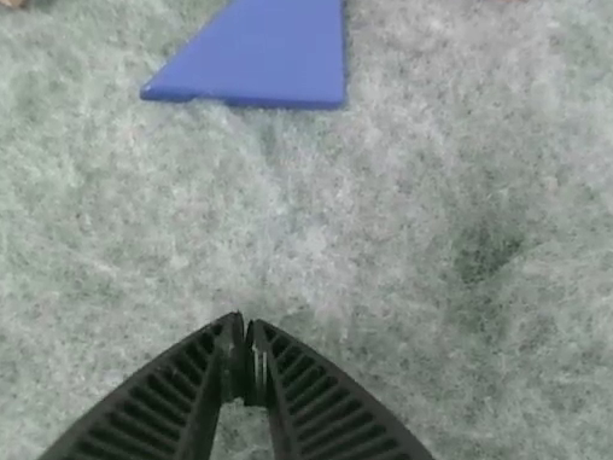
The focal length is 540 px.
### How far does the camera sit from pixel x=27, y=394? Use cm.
Approx. 12.1 cm.

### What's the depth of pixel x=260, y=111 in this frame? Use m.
Approx. 0.138 m.

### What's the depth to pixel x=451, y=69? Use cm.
Approx. 15.1 cm.

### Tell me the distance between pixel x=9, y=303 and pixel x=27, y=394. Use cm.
Approx. 2.1 cm.

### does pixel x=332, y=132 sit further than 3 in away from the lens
Yes.

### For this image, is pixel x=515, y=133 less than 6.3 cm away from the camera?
No.

